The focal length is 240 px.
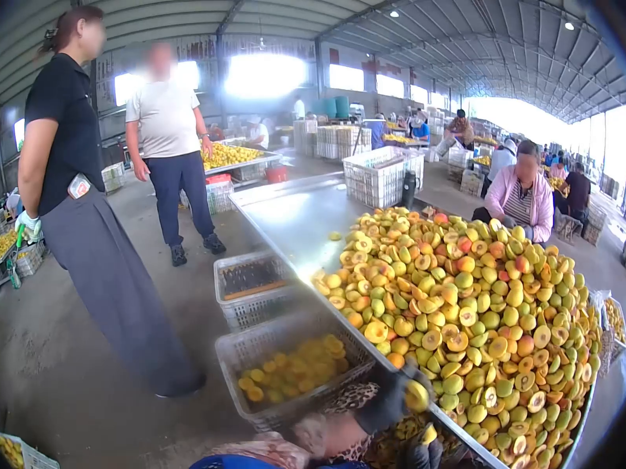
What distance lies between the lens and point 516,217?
1159mm

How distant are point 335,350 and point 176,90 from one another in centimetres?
180.9

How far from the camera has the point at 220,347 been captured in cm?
76.9

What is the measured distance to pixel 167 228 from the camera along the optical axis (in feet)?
5.30

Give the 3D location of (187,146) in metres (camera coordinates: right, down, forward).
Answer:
(-0.844, -0.607, 1.395)

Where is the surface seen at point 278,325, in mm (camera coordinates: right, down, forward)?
(-141, 380, 940)

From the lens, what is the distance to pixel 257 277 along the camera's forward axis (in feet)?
3.80

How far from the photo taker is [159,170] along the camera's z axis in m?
1.35

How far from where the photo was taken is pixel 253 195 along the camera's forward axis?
188.4 cm

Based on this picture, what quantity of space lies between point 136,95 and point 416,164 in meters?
1.99

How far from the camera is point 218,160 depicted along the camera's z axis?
311.3 centimetres

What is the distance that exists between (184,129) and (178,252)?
37.82 inches

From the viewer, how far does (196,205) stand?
1.61 m

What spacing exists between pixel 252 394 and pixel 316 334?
16.04 inches

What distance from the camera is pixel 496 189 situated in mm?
1273

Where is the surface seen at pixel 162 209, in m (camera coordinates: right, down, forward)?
(-1.079, -0.184, 1.486)
